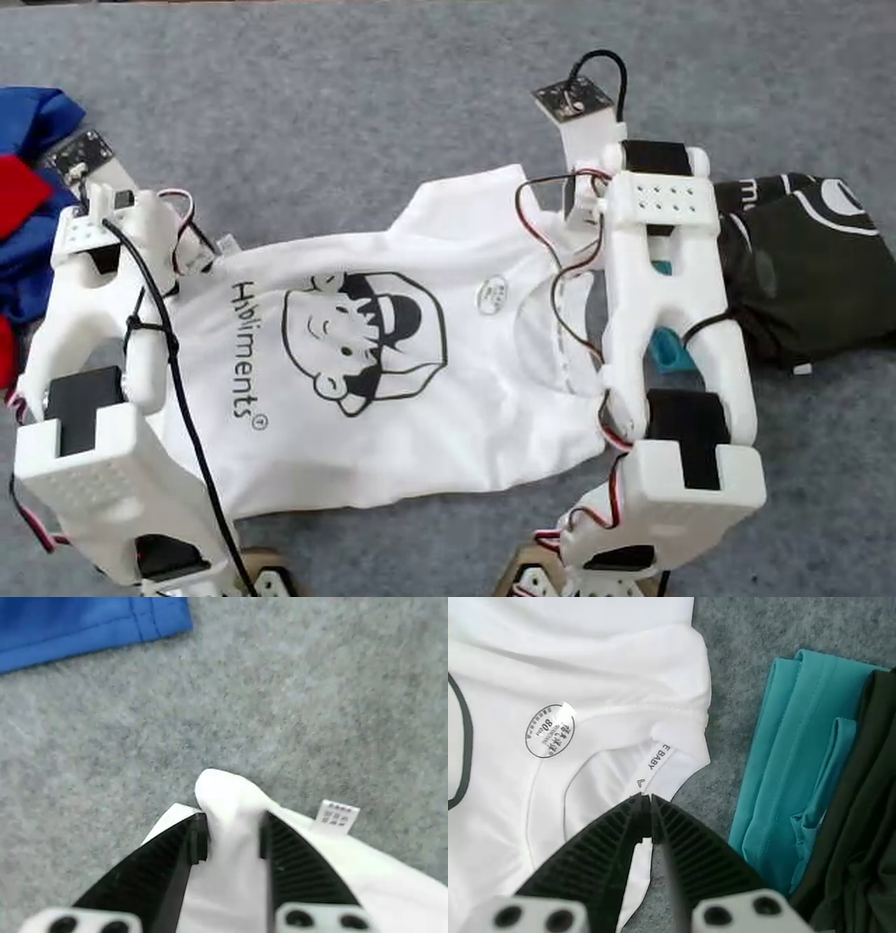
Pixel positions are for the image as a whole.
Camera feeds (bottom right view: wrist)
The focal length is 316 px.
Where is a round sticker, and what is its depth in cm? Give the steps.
Pixel: (549, 729)
Edge pixels: (529, 752), (573, 708)
Apparent size = √((573 − 529)² + (752 − 708)²) = 62 px
True size ≈ 3.4 cm
Distance = focal length × true size / apparent size = 316 × 3.4 / 62 = 17.3 cm
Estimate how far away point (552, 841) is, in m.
0.188
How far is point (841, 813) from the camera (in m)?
0.158
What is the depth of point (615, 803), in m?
0.181
